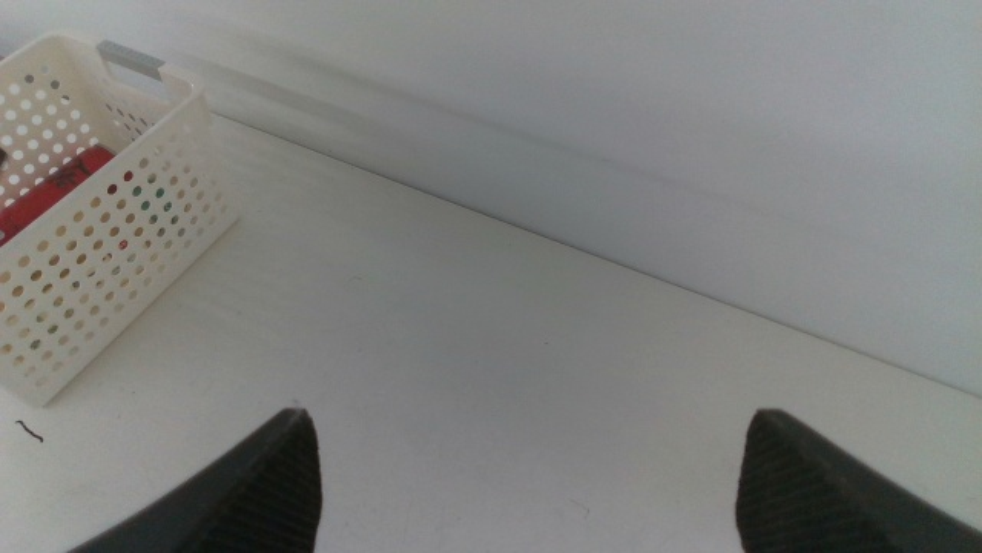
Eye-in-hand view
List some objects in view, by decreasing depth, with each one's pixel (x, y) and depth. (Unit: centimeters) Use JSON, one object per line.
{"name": "red object", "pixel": [94, 160], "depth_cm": 65.9}
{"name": "white perforated plastic basket", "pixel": [72, 280], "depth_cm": 50.2}

